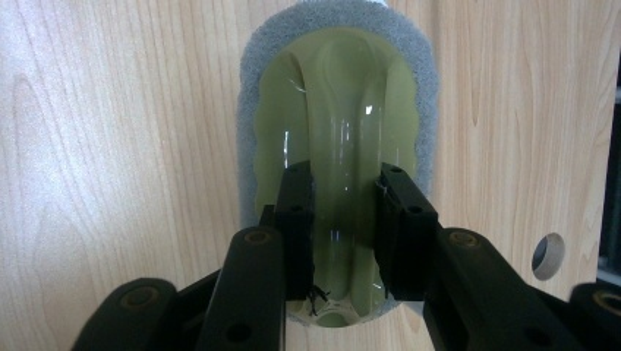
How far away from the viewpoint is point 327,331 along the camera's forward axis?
23.0cm

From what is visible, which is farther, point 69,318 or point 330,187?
point 69,318

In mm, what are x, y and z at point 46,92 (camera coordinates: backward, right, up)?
(-148, -124, 39)

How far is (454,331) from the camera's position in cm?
6.5

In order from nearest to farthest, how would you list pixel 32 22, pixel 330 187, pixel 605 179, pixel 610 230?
pixel 330 187 → pixel 32 22 → pixel 605 179 → pixel 610 230

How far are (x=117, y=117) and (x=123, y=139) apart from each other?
11 mm

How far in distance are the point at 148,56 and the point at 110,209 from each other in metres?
0.08

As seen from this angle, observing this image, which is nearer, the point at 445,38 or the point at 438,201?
the point at 445,38

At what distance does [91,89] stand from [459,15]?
0.785 ft

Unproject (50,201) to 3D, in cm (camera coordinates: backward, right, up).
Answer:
(-15.5, -12.8, -1.3)

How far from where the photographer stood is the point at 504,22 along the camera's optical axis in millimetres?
246

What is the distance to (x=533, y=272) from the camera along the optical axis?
12.38 inches

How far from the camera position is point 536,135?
28.1cm

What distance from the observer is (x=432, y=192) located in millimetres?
247

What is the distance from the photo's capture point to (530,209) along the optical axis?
0.29 metres

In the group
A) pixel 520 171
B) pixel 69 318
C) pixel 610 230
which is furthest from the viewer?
pixel 610 230

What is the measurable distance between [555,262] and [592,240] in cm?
5.7

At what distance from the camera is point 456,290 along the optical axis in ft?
0.20

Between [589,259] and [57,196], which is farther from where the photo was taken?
[589,259]

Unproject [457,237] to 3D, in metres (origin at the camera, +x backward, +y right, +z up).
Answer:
(-0.071, 0.033, -0.014)

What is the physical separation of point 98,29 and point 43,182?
79 mm

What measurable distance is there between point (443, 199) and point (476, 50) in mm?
117

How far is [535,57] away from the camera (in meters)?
0.26
